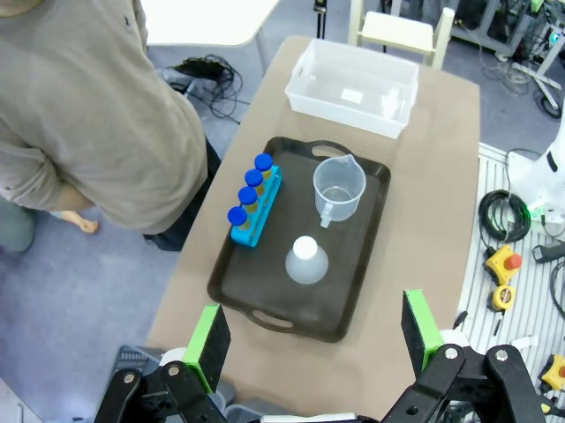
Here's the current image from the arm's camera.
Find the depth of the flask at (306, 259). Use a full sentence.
In this image, the depth of the flask at (306, 259) is roughly 0.50 m.
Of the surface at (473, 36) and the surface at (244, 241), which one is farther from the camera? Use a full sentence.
Between the surface at (244, 241) and the surface at (473, 36), the object deeper in the scene is the surface at (473, 36).
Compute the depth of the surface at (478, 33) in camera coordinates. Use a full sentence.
Looking through the camera, the surface at (478, 33) is about 1.79 m away.
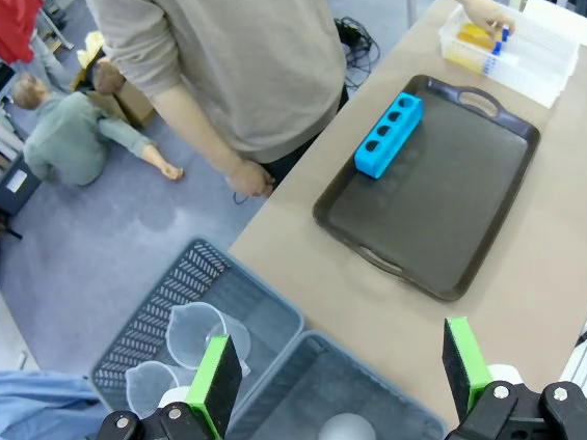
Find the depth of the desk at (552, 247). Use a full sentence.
In this image, the depth of the desk at (552, 247) is roughly 0.54 m.
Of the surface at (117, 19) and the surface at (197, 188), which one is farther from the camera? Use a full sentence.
Between the surface at (197, 188) and the surface at (117, 19), the object deeper in the scene is the surface at (197, 188).
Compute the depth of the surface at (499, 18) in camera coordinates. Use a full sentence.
Looking through the camera, the surface at (499, 18) is about 0.62 m away.
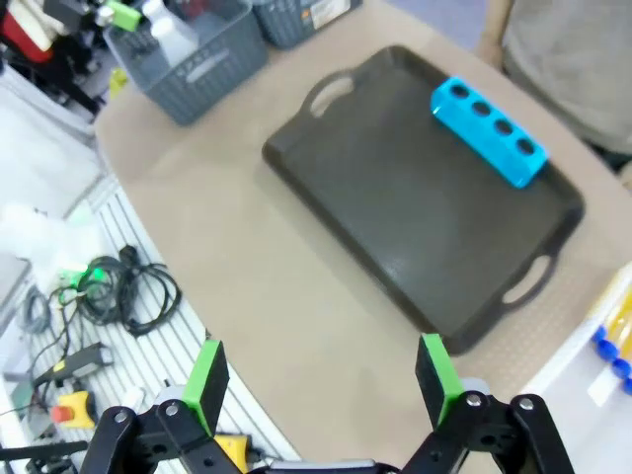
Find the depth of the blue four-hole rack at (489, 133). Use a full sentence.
In this image, the depth of the blue four-hole rack at (489, 133) is roughly 0.41 m.
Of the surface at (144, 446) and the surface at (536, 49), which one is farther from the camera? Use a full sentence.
Between the surface at (536, 49) and the surface at (144, 446), the object deeper in the scene is the surface at (536, 49).
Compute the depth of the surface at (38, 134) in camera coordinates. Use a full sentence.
Looking through the camera, the surface at (38, 134) is about 1.28 m away.
